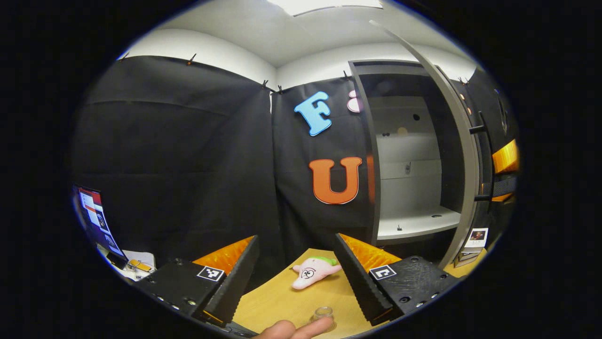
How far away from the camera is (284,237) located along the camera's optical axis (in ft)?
3.044

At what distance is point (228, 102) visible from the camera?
746mm

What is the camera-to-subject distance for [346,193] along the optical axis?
780 mm

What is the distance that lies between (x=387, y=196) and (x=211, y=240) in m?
0.906

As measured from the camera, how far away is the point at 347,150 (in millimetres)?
818

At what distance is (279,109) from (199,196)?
0.862 m

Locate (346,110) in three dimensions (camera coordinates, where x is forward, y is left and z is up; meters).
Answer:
(0.855, -0.298, 0.439)

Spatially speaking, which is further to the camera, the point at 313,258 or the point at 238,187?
the point at 238,187

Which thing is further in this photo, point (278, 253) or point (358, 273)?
point (278, 253)

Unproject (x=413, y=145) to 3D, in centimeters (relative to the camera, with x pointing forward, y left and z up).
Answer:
(50.6, -49.1, 12.7)

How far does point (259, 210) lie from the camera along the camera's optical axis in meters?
0.856

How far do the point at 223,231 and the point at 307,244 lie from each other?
1.741 feet

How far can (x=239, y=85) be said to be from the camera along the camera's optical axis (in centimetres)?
80.1

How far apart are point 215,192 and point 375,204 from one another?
0.733m

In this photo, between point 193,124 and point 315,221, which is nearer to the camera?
point 193,124

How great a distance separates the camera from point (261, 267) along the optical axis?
2.557 ft

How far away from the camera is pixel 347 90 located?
34.38 inches
